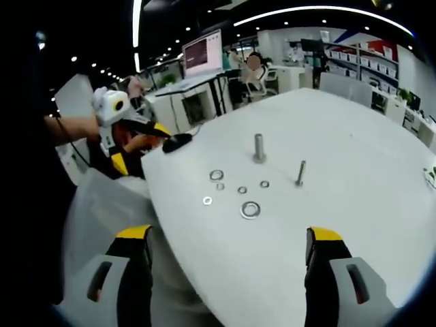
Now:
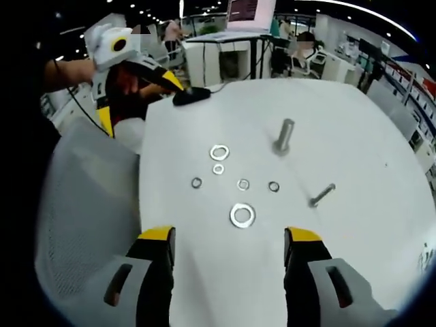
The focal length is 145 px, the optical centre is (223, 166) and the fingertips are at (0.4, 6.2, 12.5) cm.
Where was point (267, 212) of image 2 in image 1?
[267, 202]
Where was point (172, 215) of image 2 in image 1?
[195, 230]
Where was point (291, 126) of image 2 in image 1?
[261, 137]
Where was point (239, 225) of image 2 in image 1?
[249, 217]
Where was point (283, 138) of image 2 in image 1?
[258, 149]
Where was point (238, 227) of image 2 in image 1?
[250, 219]
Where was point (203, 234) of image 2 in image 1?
[225, 233]
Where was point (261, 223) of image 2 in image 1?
[266, 210]
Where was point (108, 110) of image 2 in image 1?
[121, 156]
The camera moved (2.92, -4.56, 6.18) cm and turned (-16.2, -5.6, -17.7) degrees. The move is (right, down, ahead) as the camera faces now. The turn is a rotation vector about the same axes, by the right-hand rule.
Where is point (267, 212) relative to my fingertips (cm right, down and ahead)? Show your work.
In image 1: (267, 202)
Lens distortion: small
Without the rotation = (267, 202) rotated by (16.2, 5.6, 17.7) degrees = (274, 175)
Disparity in y = 175 − 212 = -37 px
Pixels from centre = 175 − 166 = 9 px
Depth = (focal length × move down − pixels from centre × move ahead) ÷ disparity = (145 × (-4.56) − 9 × 6.18) ÷ (-37) = (-661.2 − 55.62) ÷ (-37) = -716.82 ÷ (-37) = 19.4 cm
Right of the camera ≈ 6.3 cm
Down from the camera ≈ 6.7 cm
Offset = (right, down, depth) − fingertips = (6.3, 6.7, 19.4) − (0.4, 6.2, 12.5) = (5.9, 0.5, 6.9) cm
If I closed now, would that point be between the fingertips? no
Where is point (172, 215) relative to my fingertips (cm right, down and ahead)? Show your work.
In image 1: (195, 230)
Lens distortion: small
Without the rotation = (195, 230) rotated by (16.2, 5.6, 17.7) degrees = (200, 177)
Disparity in y = 177 − 215 = -38 px
Pixels from centre = 177 − 166 = 11 px
Depth = (focal length × move down − pixels from centre × move ahead) ÷ disparity = (145 × (-4.56) − 11 × 6.18) ÷ (-38) = (-661.2 − 67.98) ÷ (-38) = -729.18 ÷ (-38) = 19.2 cm
Right of the camera ≈ -7.5 cm
Down from the camera ≈ 7.1 cm
Offset = (right, down, depth) − fingertips = (-7.5, 7.1, 19.2) − (0.4, 6.2, 12.5) = (-7.9, 0.9, 6.7) cm
If I closed now, would that point be between the fingertips? no
